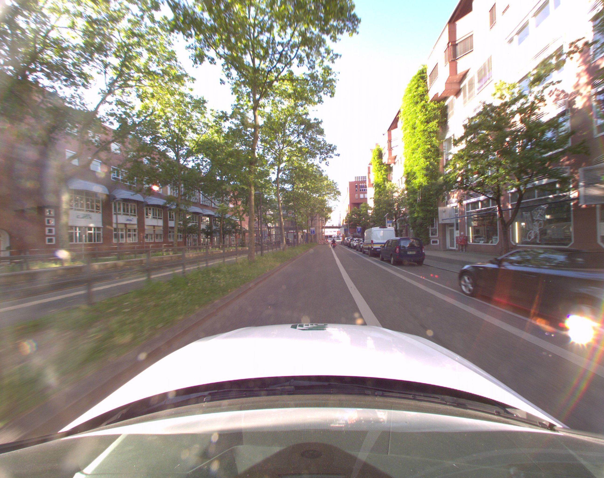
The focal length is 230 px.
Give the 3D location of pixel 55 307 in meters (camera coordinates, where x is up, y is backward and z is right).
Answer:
(-1.29, -4.27, -4.74)

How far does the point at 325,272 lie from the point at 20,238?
102 feet

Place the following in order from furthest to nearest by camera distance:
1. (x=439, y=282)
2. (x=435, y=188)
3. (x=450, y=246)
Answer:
(x=450, y=246), (x=435, y=188), (x=439, y=282)

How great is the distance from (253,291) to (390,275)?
5586 mm

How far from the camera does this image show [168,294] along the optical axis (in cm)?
543

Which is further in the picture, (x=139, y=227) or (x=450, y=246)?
(x=139, y=227)

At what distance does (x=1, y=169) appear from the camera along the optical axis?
20.9 meters

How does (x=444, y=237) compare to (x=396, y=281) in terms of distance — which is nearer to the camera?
(x=396, y=281)

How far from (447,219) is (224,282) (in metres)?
23.1

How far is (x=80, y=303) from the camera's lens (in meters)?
4.34

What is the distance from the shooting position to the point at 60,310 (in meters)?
4.06

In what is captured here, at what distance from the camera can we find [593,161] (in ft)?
35.0

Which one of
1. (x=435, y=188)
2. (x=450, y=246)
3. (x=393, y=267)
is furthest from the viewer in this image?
(x=450, y=246)

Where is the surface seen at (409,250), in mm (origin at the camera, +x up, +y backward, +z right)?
(-663, -12366, 5626)

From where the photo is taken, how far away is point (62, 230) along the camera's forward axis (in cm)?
2549

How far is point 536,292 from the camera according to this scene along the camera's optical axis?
13.6 feet

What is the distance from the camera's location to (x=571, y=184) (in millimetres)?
11721

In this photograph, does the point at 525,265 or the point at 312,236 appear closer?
the point at 525,265

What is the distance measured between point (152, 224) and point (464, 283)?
43650mm

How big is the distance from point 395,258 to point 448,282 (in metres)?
4.82

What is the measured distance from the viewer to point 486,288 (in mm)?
5345

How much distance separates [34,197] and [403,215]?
136ft

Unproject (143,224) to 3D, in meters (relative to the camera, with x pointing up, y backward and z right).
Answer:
(2.03, -36.80, -26.45)
